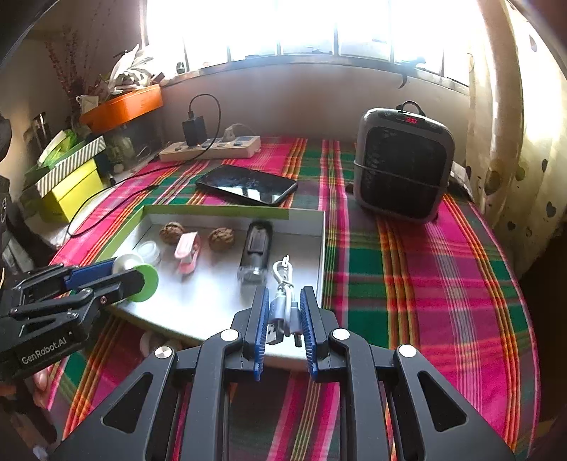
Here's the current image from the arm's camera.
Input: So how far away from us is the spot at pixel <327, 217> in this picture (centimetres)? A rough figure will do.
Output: 27 cm from the camera.
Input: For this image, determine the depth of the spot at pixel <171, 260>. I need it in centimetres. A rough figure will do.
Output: 22 cm from the camera.
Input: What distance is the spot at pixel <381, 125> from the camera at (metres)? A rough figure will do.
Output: Approximately 0.19 m.
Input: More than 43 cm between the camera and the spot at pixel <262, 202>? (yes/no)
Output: no
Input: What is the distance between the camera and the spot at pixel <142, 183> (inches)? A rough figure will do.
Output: Depth: 15 in.
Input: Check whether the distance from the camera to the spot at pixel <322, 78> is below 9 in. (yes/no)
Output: no
